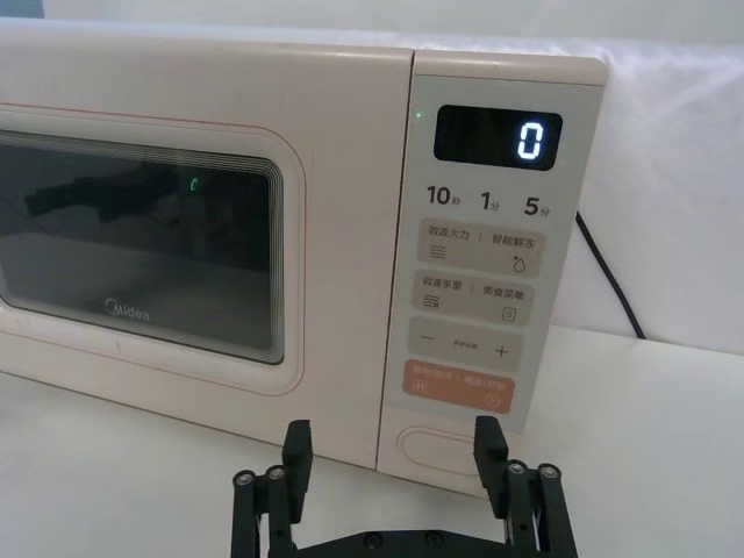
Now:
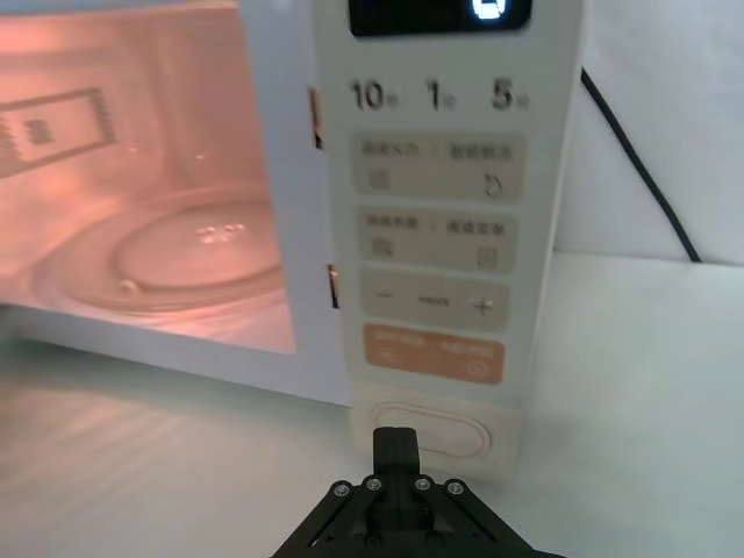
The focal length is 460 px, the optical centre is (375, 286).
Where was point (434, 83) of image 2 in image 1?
[486, 193]
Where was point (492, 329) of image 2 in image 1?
[506, 368]
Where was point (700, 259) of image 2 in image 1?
[644, 336]
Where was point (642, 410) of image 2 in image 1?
[604, 454]
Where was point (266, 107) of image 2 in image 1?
[361, 193]
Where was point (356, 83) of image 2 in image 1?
[432, 186]
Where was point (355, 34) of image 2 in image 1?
[437, 157]
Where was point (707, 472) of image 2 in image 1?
[656, 503]
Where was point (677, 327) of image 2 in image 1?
[629, 391]
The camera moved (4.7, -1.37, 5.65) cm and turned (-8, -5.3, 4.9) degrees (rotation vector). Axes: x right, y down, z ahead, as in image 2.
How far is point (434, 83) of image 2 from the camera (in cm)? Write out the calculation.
In image 1: (486, 193)
Lens distortion: small
Without the rotation = (486, 193) rotated by (8, 5.3, -4.9) degrees = (526, 108)
Parallax in x = 526 - 434 = 92 px
Pixels from centre = 526 - 375 = 151 px
Depth = (focal length · move right - pixels from centre · move ahead) / parallax = (460 · 4.7 - 151 · 5.65) / 92 = (2162 - 853.15) / 92 = 1308.85 / 92 = 14.2 cm
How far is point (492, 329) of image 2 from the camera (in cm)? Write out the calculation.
In image 1: (506, 368)
Lens distortion: small
Without the rotation = (506, 368) rotated by (8, 5.3, -4.9) degrees = (555, 291)
Parallax in x = 555 - 492 = 63 px
Pixels from centre = 555 - 375 = 180 px
Depth = (focal length · move right - pixels from centre · move ahead) / parallax = (460 · 4.7 - 180 · 5.65) / 63 = (2162 - 1017) / 63 = 1145 / 63 = 18.2 cm
